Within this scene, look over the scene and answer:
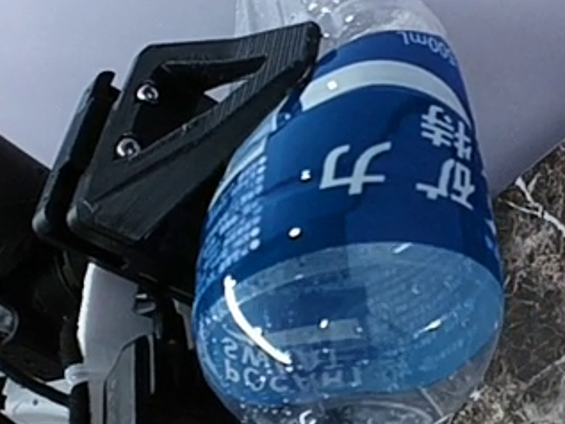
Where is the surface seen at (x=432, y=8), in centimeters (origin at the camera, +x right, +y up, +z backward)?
(11.6, 16.3, -45.6)

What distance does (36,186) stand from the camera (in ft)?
0.82

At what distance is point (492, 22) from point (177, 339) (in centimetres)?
39.5

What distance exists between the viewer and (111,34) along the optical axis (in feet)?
1.53

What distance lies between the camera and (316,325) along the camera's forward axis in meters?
0.10

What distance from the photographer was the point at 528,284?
42.9cm

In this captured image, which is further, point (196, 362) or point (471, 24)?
point (471, 24)

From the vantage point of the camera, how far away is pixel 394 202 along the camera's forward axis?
0.334ft

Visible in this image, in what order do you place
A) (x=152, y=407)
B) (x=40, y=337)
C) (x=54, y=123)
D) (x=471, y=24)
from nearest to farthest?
(x=152, y=407)
(x=40, y=337)
(x=471, y=24)
(x=54, y=123)

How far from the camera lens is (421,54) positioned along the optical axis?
12.9cm

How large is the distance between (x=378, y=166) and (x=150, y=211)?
0.271 feet

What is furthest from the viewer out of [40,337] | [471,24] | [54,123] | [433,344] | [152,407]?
[54,123]

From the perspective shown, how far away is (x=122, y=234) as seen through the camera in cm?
17.3

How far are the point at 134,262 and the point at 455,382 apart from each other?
115mm

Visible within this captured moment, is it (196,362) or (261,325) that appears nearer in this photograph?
(261,325)

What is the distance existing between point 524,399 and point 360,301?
335mm

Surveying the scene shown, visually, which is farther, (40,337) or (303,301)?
(40,337)

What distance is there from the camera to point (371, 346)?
99 millimetres

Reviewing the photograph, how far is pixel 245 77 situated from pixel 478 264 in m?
0.10

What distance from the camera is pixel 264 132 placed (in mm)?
133

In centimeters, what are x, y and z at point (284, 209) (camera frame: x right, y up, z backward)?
(0.0, 0.0, -10.8)

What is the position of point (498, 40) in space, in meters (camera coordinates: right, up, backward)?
(0.177, 0.143, -0.470)

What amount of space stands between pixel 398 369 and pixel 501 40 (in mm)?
439
